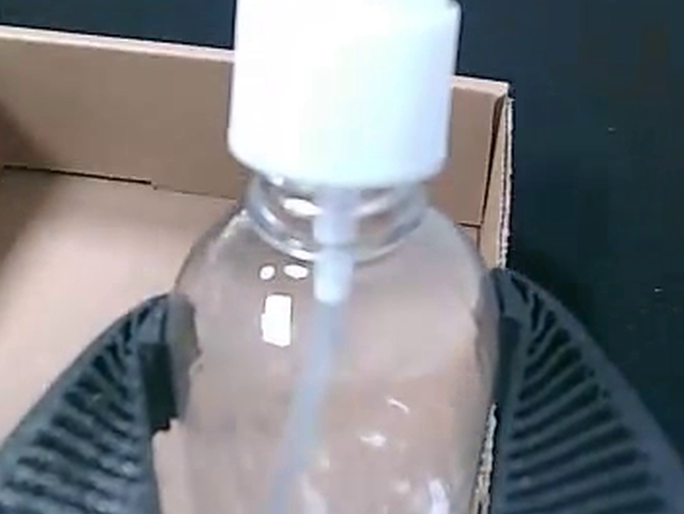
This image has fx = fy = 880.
pixel <64, 264> vs pixel <117, 417> nearer - Pixel <117, 417>.
range pixel <617, 291> to pixel <37, 303> - 153 millimetres.
camera-nearest of pixel <37, 293> and pixel <88, 443> - Pixel <88, 443>.
distance camera to pixel <617, 291> - 229 millimetres.
depth of pixel <10, 39> - 234 millimetres.
dist pixel <37, 293> to pixel <64, 264> - 11 millimetres.
